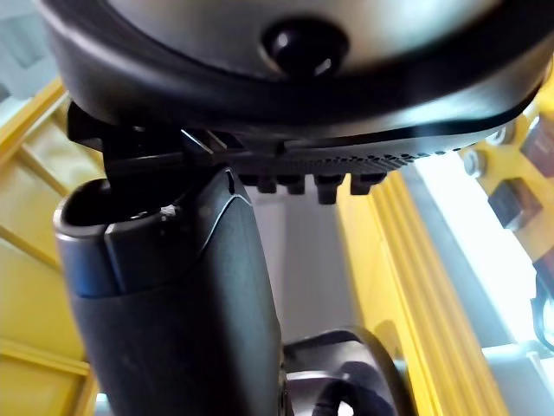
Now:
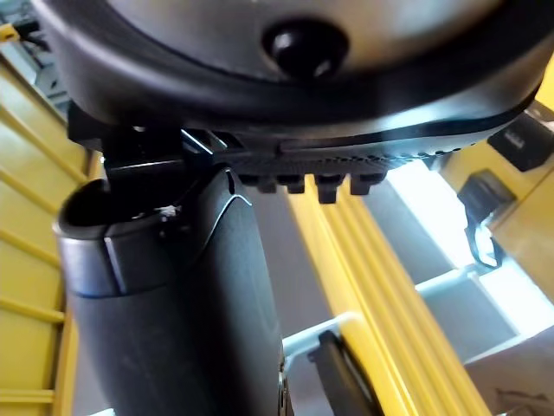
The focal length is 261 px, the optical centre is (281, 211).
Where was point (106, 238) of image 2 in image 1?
on the gripper
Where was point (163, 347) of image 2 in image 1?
on the gripper
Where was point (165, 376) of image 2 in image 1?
on the gripper
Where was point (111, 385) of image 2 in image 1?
on the gripper
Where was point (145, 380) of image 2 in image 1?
on the gripper
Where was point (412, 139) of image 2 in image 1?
on the gripper
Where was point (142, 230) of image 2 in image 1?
on the gripper
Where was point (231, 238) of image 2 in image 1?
on the gripper
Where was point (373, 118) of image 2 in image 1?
on the gripper
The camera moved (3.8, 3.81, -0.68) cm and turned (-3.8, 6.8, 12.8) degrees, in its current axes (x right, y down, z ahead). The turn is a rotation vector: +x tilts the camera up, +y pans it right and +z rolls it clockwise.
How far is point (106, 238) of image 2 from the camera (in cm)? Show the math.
In image 1: it moves with the camera, so can't triangulate
Estimated depth ≈ 4.9 cm
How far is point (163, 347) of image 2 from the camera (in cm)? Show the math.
In image 1: it moves with the camera, so can't triangulate
Estimated depth ≈ 5.7 cm
